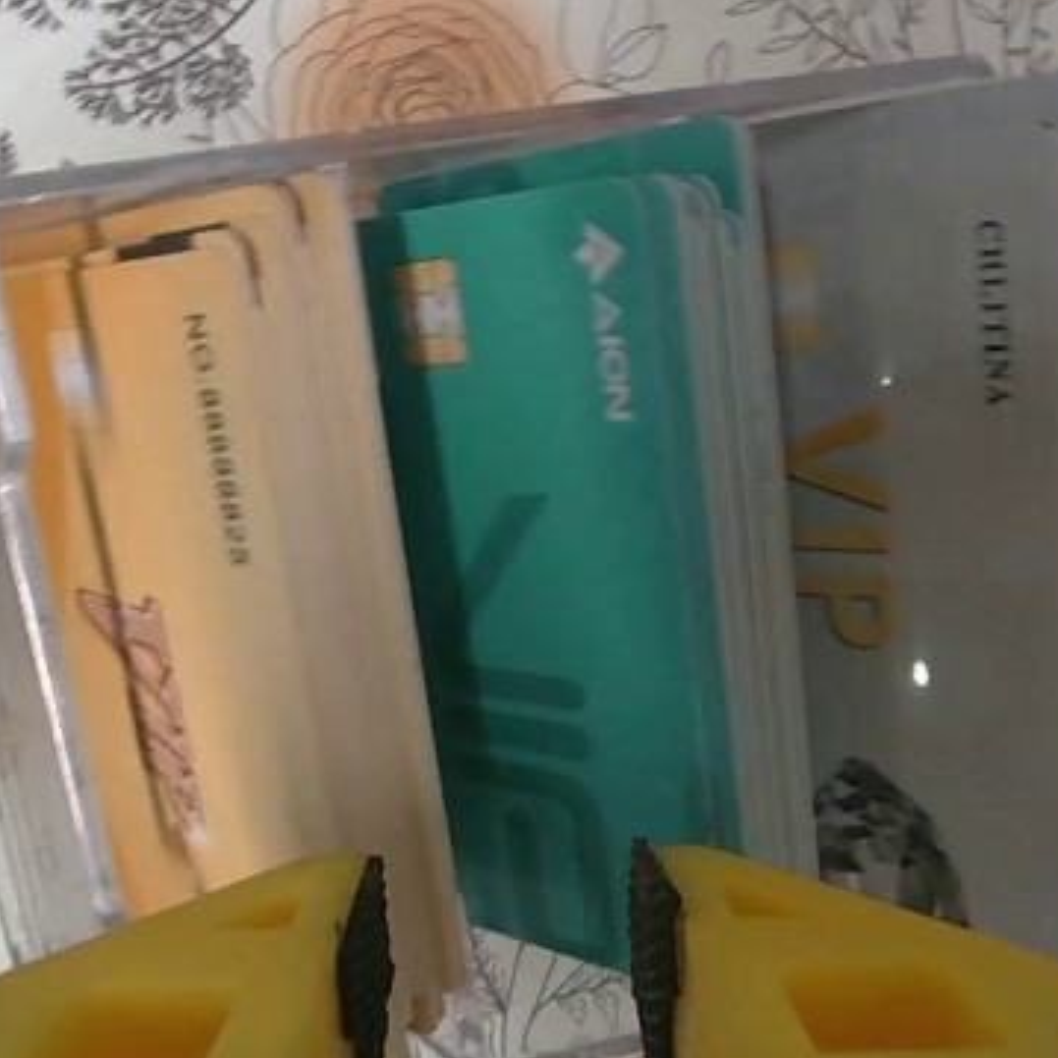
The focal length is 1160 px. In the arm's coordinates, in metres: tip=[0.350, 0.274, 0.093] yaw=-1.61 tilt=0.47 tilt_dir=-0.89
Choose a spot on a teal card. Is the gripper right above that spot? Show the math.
Teal card: pixel (526, 307)
Where the gripper would land: (423, 794)
Gap right in the picture: about 0.011 m
Gap up in the picture: about 0.048 m
Picture right, in the arm's axes = (cos(yaw), sin(yaw)) = (cos(-1.61), sin(-1.61)) = (-0.039, -0.999)
Picture up, in the arm's axes = (-sin(yaw), cos(yaw)) = (0.999, -0.039)
Move = gap right * picture right + gap up * picture up = 0.011 * (-0.039, -0.999) + 0.048 * (0.999, -0.039) = (0.048, -0.013) m
New position = tip + move = (0.350, 0.274) + (0.048, -0.013) = (0.398, 0.261) m
Distance to move = sqrt(0.048^2 + (-0.013)^2) = 0.050 m
Lined up (within 0.02 m)? 0.050 >= 0.02, so no
